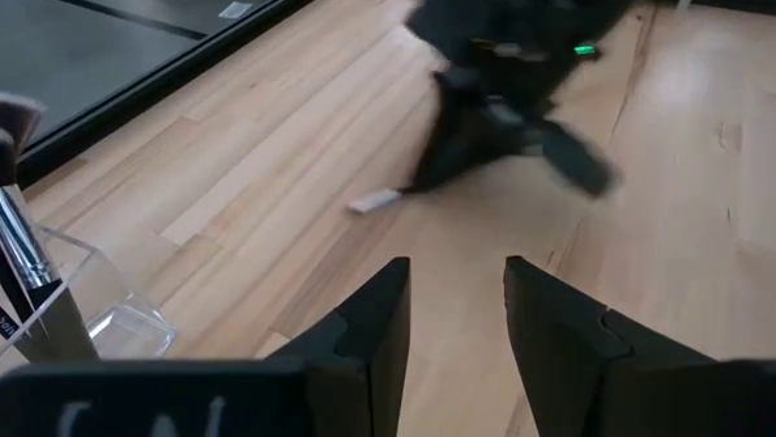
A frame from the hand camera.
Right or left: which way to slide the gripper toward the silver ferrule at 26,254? Left.
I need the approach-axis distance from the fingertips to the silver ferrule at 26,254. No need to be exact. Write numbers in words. Seven centimetres.
